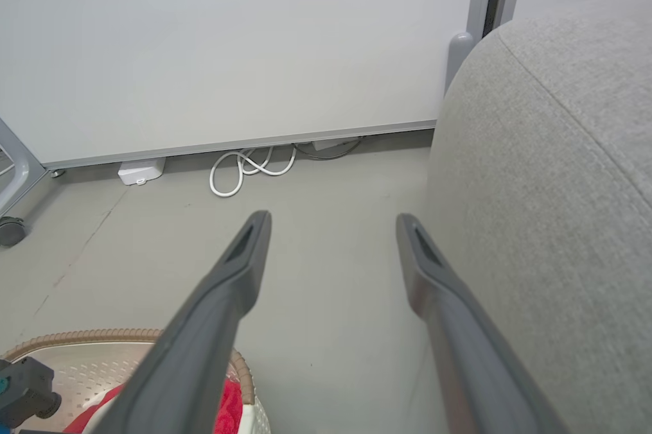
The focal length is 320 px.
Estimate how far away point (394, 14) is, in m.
0.51
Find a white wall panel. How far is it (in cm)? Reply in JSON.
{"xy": [217, 61], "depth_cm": 56.3}
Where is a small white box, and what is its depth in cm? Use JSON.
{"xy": [142, 169], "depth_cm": 74.3}
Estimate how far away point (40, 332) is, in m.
0.50
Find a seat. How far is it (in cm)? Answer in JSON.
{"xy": [602, 202], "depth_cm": 13.1}
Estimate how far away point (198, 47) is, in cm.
54.4
